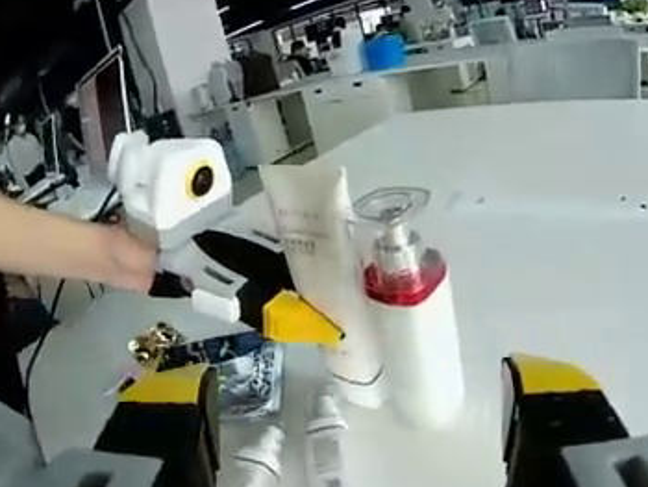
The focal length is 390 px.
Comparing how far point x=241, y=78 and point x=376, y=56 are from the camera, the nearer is point x=376, y=56.
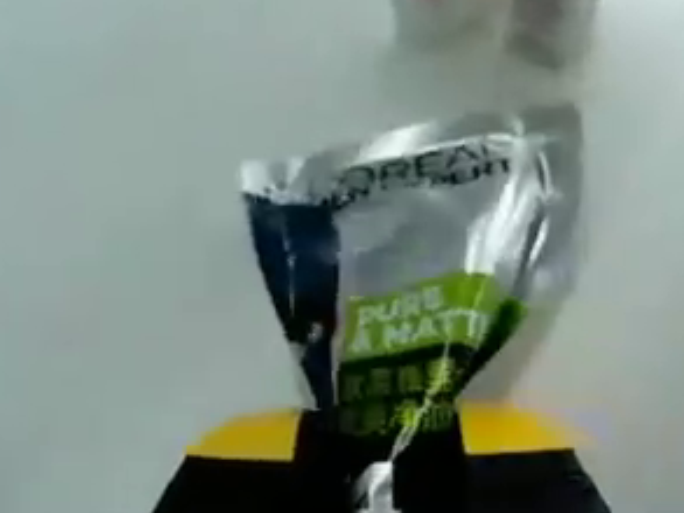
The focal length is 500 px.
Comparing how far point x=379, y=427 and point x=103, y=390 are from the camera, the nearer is point x=379, y=427.
